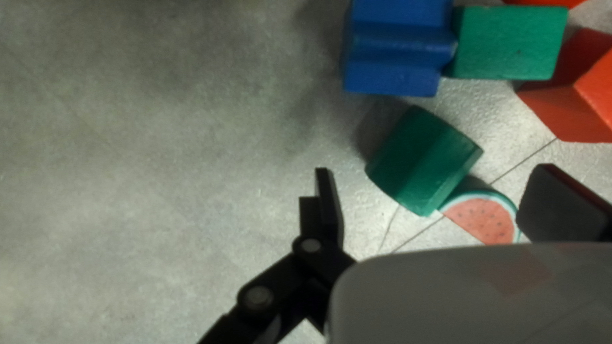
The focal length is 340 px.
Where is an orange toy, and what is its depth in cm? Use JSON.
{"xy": [568, 99], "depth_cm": 15.3}
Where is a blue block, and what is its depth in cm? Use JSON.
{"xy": [400, 41], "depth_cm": 13.2}
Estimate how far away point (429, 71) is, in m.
0.140
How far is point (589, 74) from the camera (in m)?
0.140
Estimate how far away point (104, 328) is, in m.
0.224
